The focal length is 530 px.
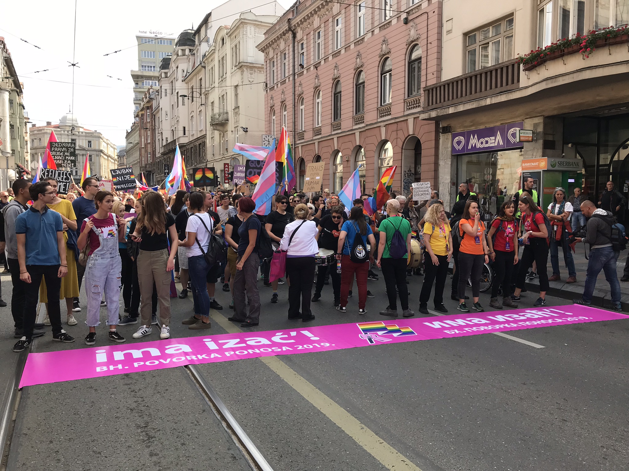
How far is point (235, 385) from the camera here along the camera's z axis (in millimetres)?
4812

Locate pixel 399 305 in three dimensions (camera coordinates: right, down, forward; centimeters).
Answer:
(139, 115, 870)

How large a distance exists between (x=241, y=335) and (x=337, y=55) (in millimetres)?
23814

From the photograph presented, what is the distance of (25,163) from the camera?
7056cm

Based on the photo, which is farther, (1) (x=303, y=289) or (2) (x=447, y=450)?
(1) (x=303, y=289)

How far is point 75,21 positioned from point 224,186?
29574 mm

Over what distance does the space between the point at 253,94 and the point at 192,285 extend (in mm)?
39717

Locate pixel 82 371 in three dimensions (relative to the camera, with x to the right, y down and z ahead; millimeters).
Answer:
(-2265, 1333, 5207)

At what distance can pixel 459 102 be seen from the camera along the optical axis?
1798cm

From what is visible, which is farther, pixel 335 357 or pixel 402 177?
pixel 402 177

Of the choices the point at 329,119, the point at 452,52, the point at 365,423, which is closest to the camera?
the point at 365,423

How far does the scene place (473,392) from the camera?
468cm

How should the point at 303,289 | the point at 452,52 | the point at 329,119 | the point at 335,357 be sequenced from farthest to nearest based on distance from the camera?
the point at 329,119 → the point at 452,52 → the point at 303,289 → the point at 335,357

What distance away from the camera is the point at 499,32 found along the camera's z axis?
17.4 metres

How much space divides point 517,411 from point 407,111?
19.2 meters

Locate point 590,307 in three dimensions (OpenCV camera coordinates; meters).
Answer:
(4.46, 1.16, 8.62)

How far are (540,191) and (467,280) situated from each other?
6.79 m

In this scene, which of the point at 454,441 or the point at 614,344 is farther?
the point at 614,344

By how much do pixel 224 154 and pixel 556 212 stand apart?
4067 centimetres

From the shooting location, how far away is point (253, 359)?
5.62m

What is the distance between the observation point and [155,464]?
3398mm

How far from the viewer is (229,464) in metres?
3.40

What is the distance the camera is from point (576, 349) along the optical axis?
6129 mm
